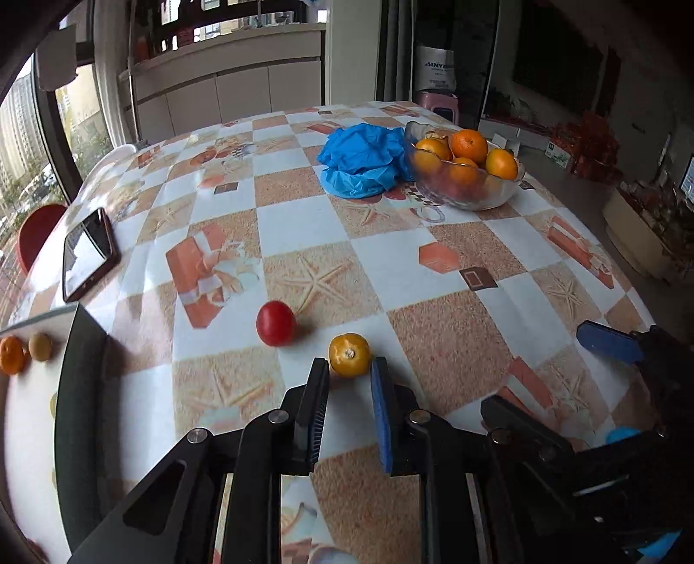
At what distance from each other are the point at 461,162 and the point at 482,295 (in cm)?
13.5

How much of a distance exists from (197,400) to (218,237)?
12.8 centimetres

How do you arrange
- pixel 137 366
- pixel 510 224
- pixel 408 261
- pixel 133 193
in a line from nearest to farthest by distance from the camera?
pixel 137 366 → pixel 408 261 → pixel 510 224 → pixel 133 193

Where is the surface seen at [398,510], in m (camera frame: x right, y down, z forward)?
(0.021, 0.093, 0.088)

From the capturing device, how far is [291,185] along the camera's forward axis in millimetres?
237

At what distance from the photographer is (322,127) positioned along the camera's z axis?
359 millimetres

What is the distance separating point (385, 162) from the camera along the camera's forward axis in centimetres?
22.0

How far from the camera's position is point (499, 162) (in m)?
0.201

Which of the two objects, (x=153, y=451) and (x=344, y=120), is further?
(x=344, y=120)

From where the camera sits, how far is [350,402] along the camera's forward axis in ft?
0.396

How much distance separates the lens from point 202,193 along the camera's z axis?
0.768 feet

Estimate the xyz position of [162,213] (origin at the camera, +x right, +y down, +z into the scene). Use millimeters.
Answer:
(-194, -86, 216)

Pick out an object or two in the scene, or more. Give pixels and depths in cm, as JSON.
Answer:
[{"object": "small orange", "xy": [349, 355], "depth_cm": 12.0}]

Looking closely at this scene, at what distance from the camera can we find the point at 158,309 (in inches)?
5.78

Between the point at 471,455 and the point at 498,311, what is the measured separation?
0.116 meters

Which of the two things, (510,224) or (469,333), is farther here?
(510,224)

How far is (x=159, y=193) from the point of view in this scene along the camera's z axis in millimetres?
244

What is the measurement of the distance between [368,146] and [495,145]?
147mm
